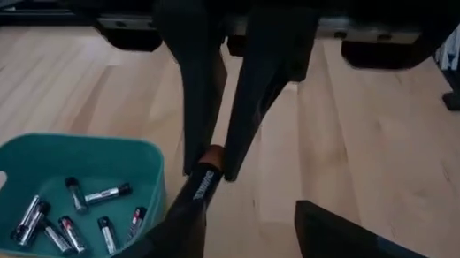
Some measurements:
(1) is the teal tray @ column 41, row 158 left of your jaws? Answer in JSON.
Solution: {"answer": true}
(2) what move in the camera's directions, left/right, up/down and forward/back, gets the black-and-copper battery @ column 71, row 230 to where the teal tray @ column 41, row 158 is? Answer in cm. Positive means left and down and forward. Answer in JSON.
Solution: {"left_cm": 4.0, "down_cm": -6.4, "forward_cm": 2.1}
